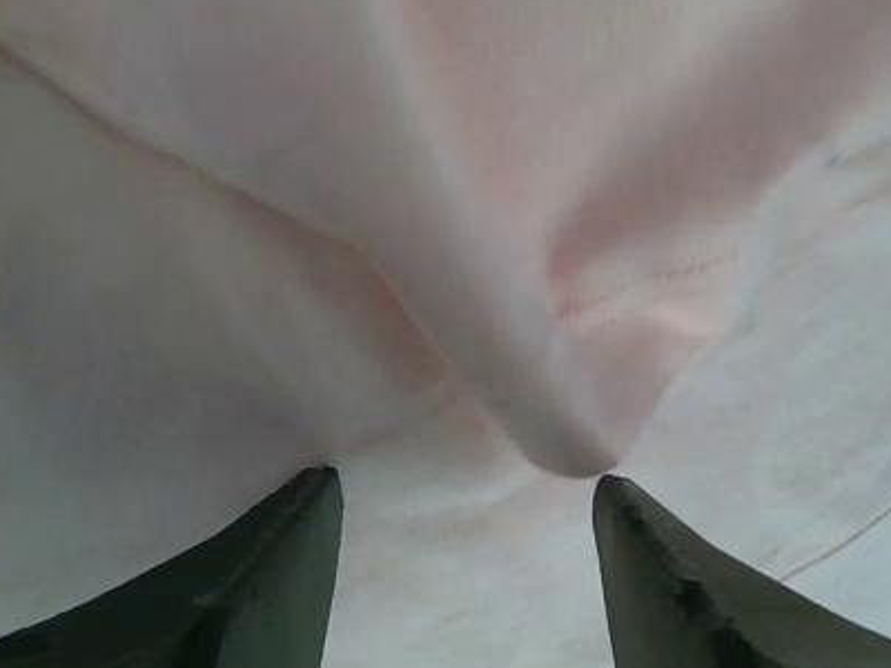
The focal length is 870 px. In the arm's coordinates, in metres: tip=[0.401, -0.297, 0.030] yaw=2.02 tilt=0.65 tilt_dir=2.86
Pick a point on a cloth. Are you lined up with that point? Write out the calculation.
Cloth: at (471, 179)
Where the gripper would land, going straight down: (435, 469)
Offset right in the picture ≈ 0.003 m
Offset up in the picture ≈ 0.053 m
Picture right, in the arm's axes = (cos(yaw), sin(yaw)) = (cos(2.02), sin(2.02)) = (-0.434, 0.901)
Picture up, in the arm's axes = (-sin(yaw), cos(yaw)) = (-0.901, -0.434)
Move = offset right × picture right + offset up × picture up = 0.003 × (-0.434, 0.901) + 0.053 × (-0.901, -0.434) = (-0.049, -0.020) m
Goal = tip + move = (0.401, -0.297) + (-0.049, -0.020) = (0.352, -0.317) m
Distance to move = √((-0.049)² + (-0.020)²) = 0.053 m
Lined up (within 0.02 m)? 0.053 ≥ 0.02, so no
